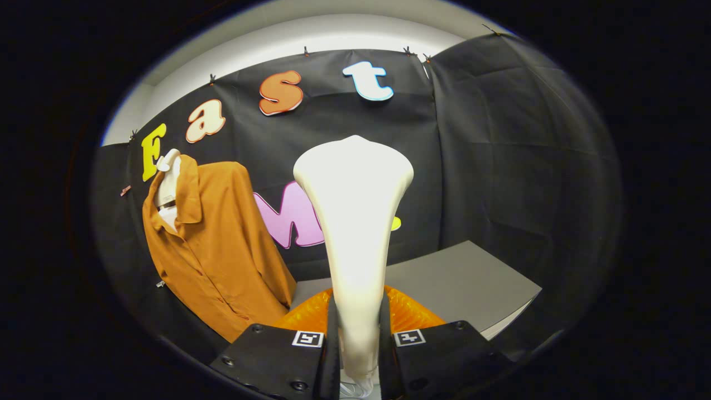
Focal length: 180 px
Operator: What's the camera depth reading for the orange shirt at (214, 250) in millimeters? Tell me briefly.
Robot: Looks like 287 mm.
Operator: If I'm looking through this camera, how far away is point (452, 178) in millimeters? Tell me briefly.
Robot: 817 mm or so.
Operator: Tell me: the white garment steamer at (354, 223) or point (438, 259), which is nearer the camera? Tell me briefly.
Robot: The white garment steamer at (354, 223), I think.
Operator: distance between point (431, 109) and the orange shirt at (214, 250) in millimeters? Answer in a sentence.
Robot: They're about 1055 mm apart.
